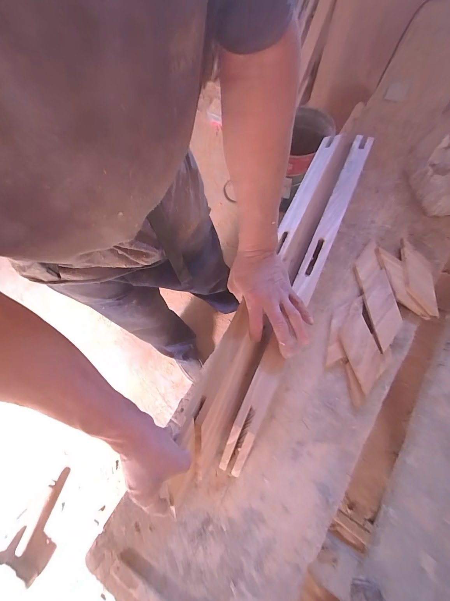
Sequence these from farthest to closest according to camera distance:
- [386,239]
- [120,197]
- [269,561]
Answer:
[386,239]
[269,561]
[120,197]

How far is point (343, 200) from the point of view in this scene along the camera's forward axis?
1.771 feet

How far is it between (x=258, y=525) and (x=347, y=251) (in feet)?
1.751

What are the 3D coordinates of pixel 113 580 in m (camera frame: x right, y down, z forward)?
(-0.171, 0.429, 0.414)

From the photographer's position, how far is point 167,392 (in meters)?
1.205

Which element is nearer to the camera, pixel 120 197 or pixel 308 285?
pixel 120 197

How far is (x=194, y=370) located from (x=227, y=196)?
36.45 inches

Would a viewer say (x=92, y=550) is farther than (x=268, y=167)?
Yes

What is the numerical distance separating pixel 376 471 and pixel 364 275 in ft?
2.935

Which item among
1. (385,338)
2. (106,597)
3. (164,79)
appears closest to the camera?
(164,79)

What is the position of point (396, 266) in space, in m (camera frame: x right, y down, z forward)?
(0.352, -0.069, 0.555)

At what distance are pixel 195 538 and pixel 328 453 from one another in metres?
0.253

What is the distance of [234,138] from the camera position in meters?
0.328

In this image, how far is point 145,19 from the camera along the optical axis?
172 millimetres

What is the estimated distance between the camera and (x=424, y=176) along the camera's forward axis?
58.8 cm

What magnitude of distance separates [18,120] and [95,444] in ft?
4.206

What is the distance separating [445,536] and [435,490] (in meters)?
0.055

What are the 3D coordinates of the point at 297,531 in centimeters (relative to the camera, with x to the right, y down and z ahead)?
(11.2, 35.6, 41.8)

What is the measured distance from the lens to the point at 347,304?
53.1 cm

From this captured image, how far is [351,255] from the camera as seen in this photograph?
1.915 ft

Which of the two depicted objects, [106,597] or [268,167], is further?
[106,597]

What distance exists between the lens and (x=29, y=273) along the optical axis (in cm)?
45.7

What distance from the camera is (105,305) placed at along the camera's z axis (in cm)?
59.9
